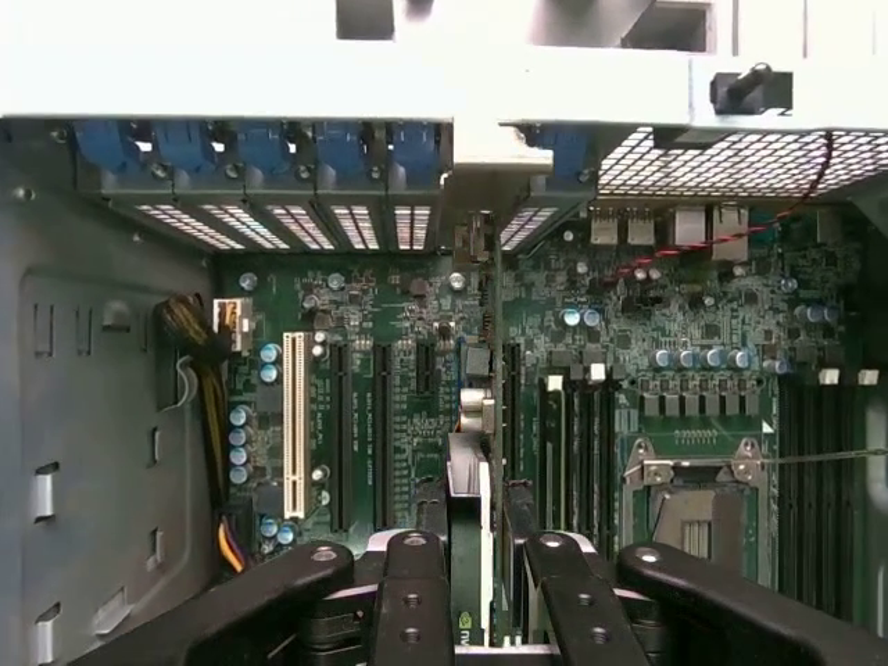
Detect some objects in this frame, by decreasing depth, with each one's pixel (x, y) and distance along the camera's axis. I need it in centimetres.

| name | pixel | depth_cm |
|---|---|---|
| green computer motherboard | [637, 400] | 27.2 |
| black PCIe slot | [605, 394] | 26.5 |
| black PCIe slot | [340, 416] | 26.1 |
| black PCIe slot | [512, 353] | 26.1 |
| black PCIe slot | [383, 369] | 26.0 |
| black PCIe slot | [425, 368] | 25.8 |
| beige PCI slot | [296, 346] | 25.2 |
| blue plastic latch | [569, 144] | 14.7 |
| blue plastic latch | [414, 149] | 14.7 |
| blue plastic latch | [339, 144] | 14.5 |
| blue plastic latch | [262, 146] | 14.4 |
| blue plastic latch | [106, 144] | 14.3 |
| blue plastic latch | [186, 146] | 14.3 |

